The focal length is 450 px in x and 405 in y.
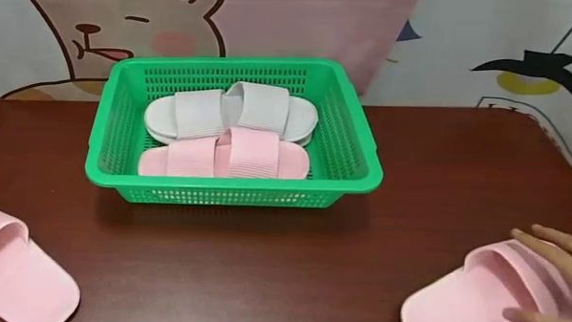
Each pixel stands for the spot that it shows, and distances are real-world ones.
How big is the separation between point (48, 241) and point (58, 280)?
6.8 cm

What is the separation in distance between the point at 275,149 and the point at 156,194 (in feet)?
0.577

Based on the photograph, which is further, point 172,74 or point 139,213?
point 172,74

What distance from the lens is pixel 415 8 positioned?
64.5 cm

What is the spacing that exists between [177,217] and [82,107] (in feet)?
1.060

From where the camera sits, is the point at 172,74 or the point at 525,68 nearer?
the point at 172,74

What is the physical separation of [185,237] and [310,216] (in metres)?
0.169

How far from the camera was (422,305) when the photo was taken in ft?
1.821

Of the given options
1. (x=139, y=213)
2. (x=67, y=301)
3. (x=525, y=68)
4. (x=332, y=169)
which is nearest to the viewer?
(x=67, y=301)

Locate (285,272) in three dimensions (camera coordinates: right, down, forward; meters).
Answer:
(-0.004, 0.147, 0.576)

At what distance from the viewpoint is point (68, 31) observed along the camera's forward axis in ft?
1.927

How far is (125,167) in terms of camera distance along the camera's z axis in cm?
60.6

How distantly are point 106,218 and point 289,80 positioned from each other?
35.5 centimetres

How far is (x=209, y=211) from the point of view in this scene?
610mm

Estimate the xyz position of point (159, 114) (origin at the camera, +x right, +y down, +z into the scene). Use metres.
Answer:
(-0.186, -0.076, 0.654)

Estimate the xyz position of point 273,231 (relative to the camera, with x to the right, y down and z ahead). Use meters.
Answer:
(-0.019, 0.100, 0.611)

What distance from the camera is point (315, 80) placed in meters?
0.710

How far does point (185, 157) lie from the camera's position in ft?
1.986

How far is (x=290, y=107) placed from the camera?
0.698m

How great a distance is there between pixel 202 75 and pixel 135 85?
0.356 feet

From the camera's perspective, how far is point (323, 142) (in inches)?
27.19

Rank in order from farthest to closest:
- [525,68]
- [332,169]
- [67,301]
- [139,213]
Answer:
[525,68]
[332,169]
[139,213]
[67,301]
